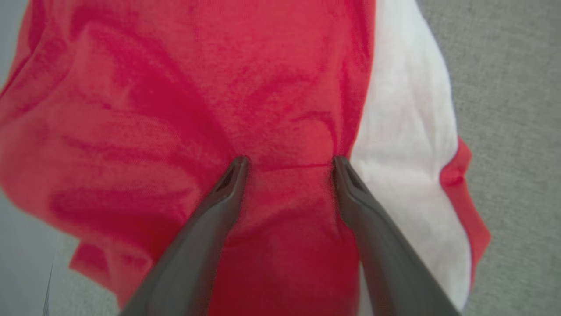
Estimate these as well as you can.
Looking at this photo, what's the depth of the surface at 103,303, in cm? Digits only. 11.5
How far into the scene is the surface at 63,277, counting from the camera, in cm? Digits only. 12.0
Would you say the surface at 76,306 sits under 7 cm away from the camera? No
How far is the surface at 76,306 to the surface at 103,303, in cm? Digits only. 2.2
